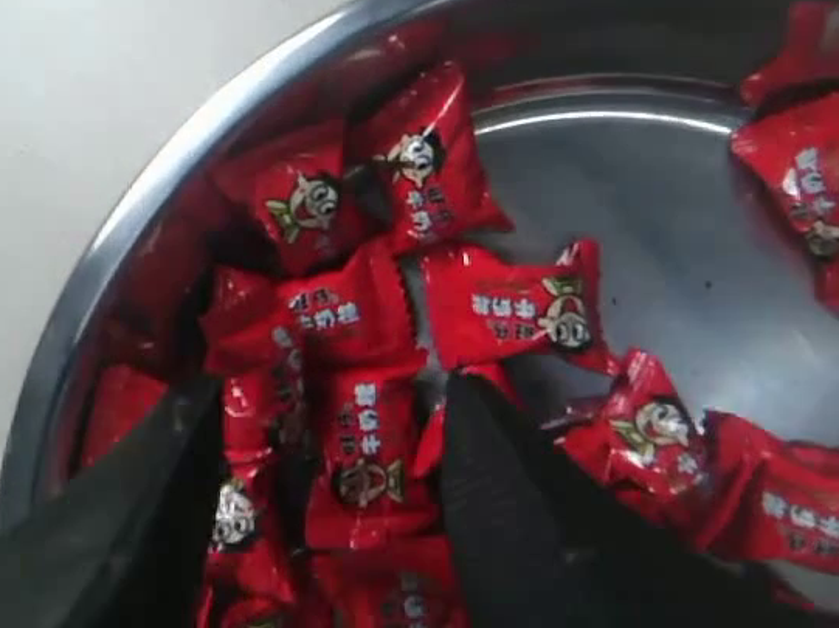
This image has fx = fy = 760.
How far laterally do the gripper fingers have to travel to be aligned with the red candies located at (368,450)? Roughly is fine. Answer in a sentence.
Seen from the wrist camera, the red candies located at (368,450) are offset from the fingertips by 6 mm right.

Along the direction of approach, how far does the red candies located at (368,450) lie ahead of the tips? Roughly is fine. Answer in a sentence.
Only counting the approach direction, the red candies located at (368,450) are forward of the fingertip plane by 26 mm.

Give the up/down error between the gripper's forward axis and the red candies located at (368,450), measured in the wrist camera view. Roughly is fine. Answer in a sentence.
In the tool frame, the red candies located at (368,450)'s up/down displacement from the approach line is 25 mm down.

